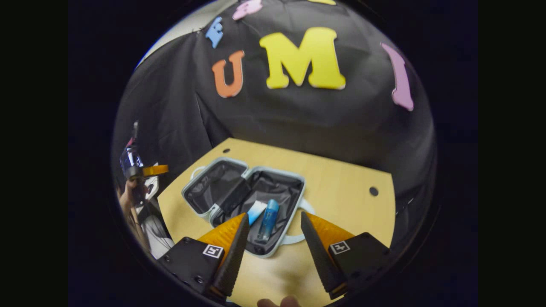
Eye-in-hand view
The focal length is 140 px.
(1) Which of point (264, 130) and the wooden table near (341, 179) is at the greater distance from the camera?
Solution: point (264, 130)
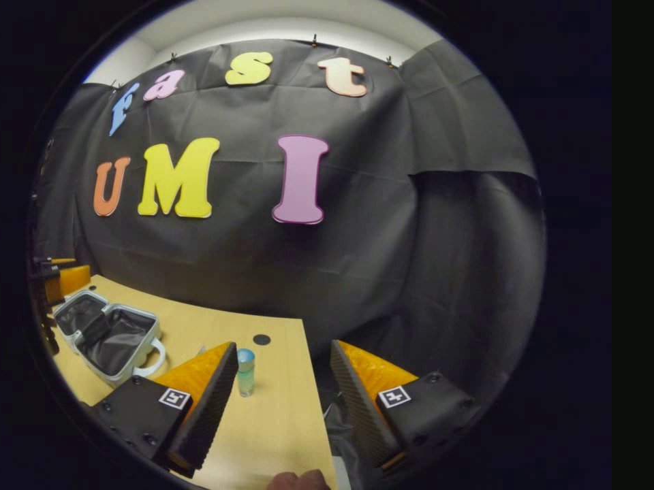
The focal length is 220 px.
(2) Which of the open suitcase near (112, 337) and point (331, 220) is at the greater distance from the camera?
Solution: point (331, 220)
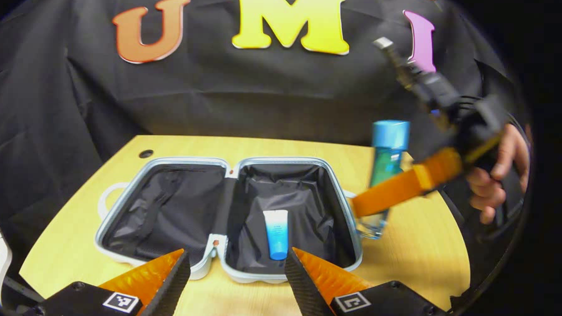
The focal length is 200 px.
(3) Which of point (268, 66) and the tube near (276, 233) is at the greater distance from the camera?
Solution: point (268, 66)
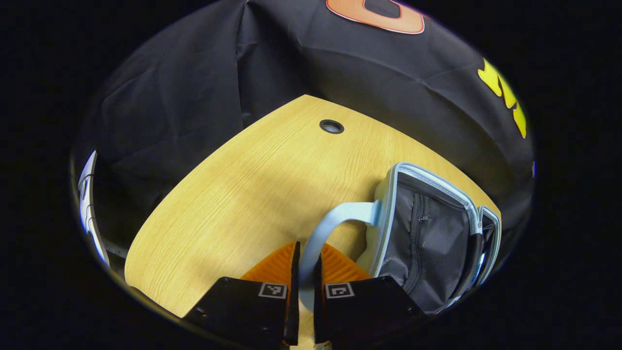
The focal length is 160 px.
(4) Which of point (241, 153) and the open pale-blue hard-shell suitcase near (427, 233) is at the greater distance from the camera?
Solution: point (241, 153)
